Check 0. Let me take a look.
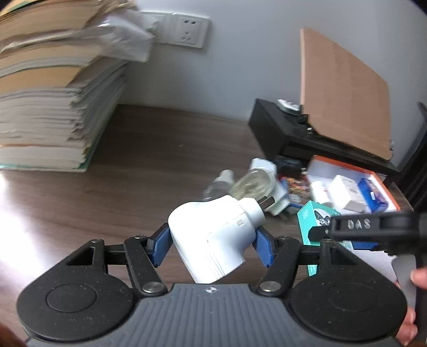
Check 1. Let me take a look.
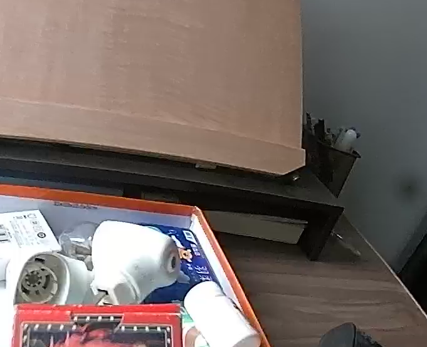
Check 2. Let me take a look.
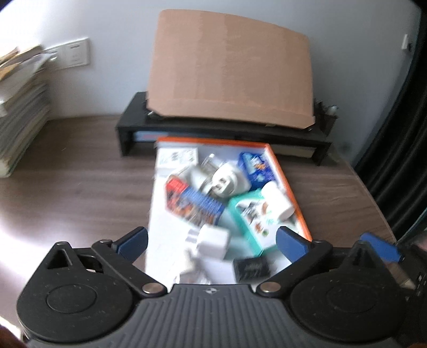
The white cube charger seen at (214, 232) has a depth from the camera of 255 mm.
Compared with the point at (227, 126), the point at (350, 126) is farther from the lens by 270 mm.
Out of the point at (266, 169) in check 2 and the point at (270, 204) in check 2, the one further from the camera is the point at (266, 169) in check 2.
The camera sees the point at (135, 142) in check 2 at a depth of 439 mm.
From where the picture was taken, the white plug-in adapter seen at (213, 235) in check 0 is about 119 mm away.
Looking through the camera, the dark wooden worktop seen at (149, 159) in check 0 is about 312 mm away.
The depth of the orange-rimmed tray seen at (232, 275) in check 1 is 375 mm.
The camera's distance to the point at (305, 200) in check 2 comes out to 386 mm.
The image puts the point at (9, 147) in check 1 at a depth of 385 mm.
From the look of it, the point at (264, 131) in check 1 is 525 mm from the camera.
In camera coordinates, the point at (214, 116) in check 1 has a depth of 498 mm.
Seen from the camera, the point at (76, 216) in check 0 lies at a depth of 201 mm.
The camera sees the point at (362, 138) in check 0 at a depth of 389 mm.
